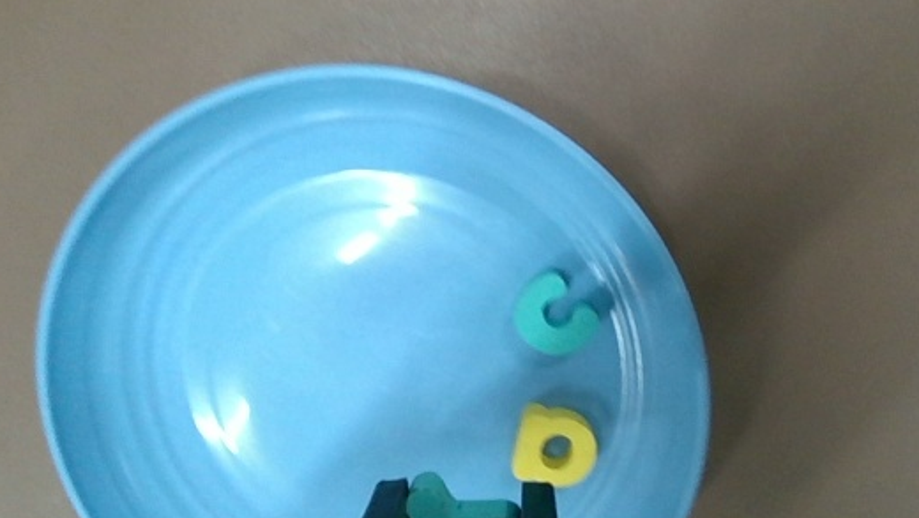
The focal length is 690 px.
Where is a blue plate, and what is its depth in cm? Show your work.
Pixel: (290, 276)
Edges: (40, 337), (696, 319)
Size in the image = √((696 - 40)² + (337 - 319)²) = 656 px
Actual size ≈ 18.9 cm
Distance = focal length × actual size / size in the image = 690 × 18.9 / 656 = 19.9 cm
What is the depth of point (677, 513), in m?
0.202
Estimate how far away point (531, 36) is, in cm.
19.9
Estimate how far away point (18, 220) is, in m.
0.218
